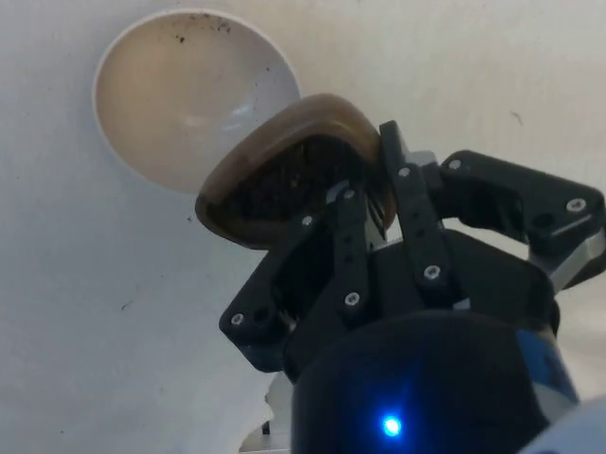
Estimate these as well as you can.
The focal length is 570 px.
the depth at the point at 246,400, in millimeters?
606 mm
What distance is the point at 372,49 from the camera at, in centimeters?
36.9 cm
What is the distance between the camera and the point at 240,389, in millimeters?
593 mm
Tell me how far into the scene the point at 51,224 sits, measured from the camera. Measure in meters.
0.444 m
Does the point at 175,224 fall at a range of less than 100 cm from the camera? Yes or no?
Yes
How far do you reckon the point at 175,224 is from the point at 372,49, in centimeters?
19.9 cm
